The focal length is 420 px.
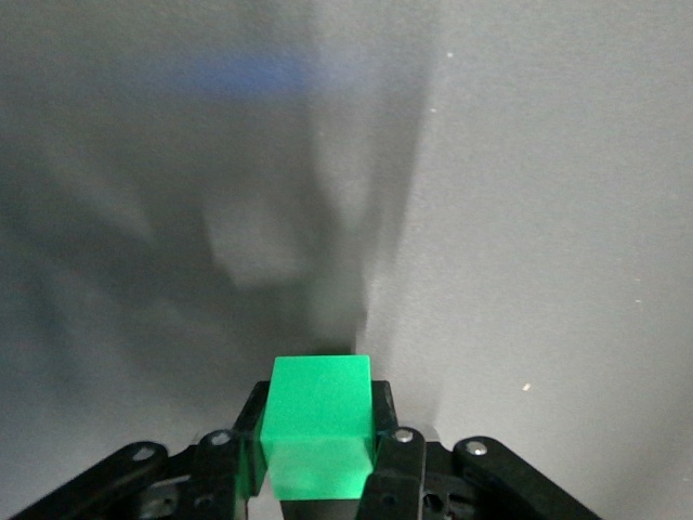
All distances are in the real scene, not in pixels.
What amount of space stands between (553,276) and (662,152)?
0.058m

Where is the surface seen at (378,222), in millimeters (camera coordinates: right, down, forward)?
(10, -15, 151)

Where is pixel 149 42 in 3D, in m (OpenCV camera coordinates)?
(-0.055, -0.061, 0.114)

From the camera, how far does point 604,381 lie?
8.38 inches

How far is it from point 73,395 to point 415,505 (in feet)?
0.525

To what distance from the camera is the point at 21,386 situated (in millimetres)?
170

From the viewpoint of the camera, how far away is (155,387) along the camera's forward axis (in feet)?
0.588

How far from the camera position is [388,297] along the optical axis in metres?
0.169

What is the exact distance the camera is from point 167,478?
10.9cm

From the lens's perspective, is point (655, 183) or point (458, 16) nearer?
point (458, 16)

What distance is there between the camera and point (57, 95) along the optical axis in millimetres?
118

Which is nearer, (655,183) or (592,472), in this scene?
(655,183)

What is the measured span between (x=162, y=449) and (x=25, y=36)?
0.116m

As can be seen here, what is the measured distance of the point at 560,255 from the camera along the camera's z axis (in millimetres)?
168

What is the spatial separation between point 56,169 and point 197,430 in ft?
0.422

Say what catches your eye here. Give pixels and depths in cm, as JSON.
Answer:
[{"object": "green cube", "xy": [318, 417], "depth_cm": 12.8}]

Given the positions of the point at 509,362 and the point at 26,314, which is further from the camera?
the point at 509,362

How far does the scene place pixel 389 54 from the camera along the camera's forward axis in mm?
123
